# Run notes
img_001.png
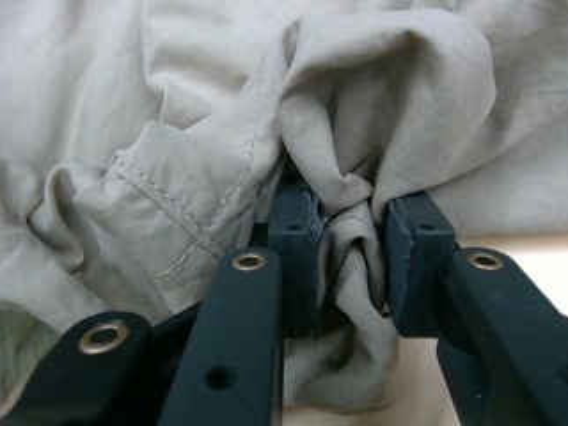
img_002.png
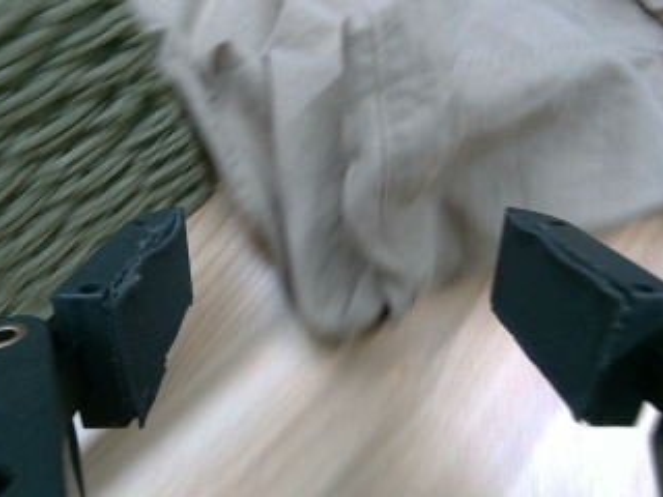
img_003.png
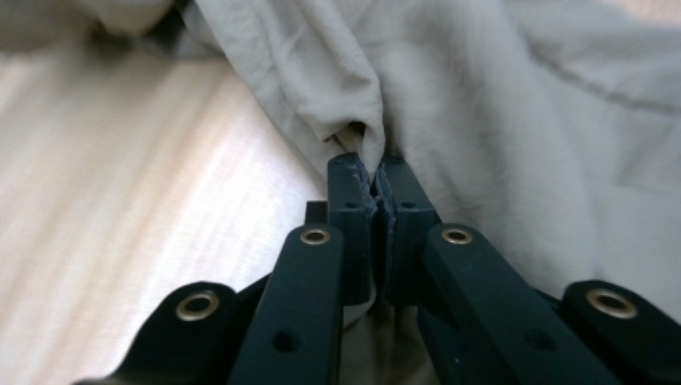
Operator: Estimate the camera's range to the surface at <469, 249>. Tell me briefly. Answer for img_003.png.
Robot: Looks like 7.3 cm.
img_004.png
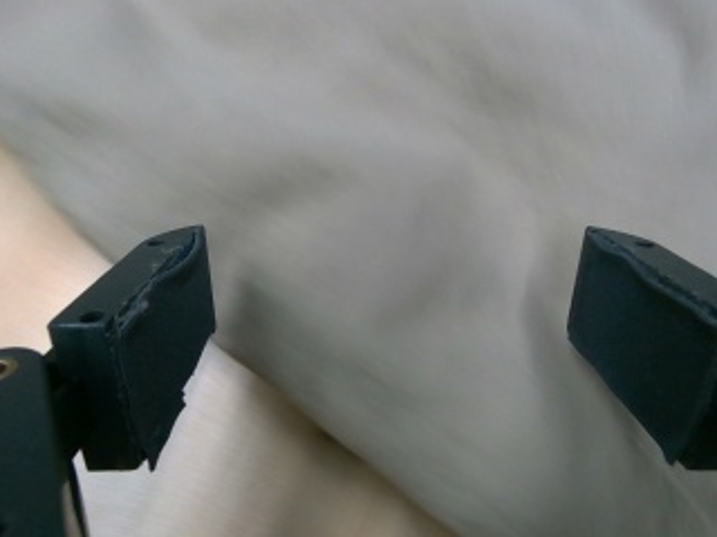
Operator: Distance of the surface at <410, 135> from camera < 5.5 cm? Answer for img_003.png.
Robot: No
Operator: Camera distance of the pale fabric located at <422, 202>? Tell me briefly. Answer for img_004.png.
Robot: Roughly 14.0 cm from the viewpoint.
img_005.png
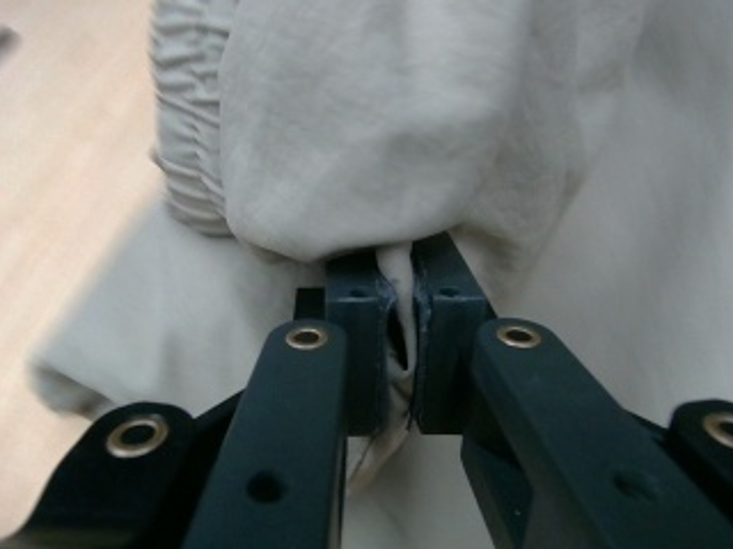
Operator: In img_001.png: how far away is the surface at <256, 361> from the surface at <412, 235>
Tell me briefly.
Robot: Roughly 4.3 cm in a straight line.
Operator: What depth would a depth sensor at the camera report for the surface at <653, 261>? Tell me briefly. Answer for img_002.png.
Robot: The camera is 16.2 cm from the surface at <653, 261>.
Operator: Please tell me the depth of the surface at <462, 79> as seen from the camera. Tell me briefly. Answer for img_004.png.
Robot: It's 15.6 cm away.
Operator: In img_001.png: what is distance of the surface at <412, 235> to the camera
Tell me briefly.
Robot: Somewhere near 7.9 cm.
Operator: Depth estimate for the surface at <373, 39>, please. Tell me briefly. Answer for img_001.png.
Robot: The surface at <373, 39> sits about 8.7 cm away.
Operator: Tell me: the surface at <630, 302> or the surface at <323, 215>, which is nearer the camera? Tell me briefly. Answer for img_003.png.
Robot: It's the surface at <630, 302>.
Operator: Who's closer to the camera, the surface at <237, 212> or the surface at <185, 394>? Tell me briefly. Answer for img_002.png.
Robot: The surface at <185, 394>, it seems.
